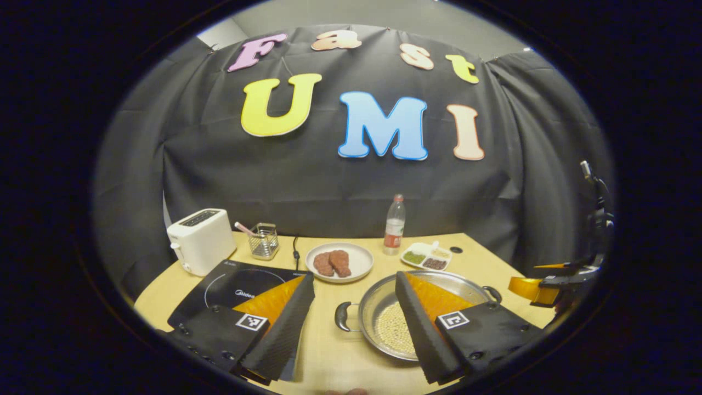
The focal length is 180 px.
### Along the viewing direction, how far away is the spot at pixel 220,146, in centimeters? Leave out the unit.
55.6

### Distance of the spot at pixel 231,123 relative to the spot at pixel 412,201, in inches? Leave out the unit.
33.2

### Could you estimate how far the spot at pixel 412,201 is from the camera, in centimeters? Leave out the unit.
67.5

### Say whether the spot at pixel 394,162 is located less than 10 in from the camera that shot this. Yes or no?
no

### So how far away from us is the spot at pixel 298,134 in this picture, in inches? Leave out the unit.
23.4

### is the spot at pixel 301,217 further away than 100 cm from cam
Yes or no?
no

